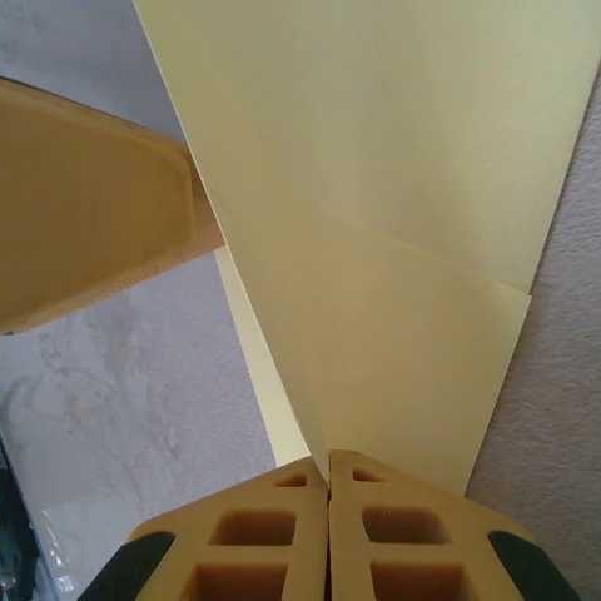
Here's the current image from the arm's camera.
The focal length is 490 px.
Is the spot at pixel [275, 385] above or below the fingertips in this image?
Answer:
above
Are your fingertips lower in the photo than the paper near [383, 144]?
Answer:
yes
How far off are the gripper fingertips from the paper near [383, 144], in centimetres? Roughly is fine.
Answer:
7
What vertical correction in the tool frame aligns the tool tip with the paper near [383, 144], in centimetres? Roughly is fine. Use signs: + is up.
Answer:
6
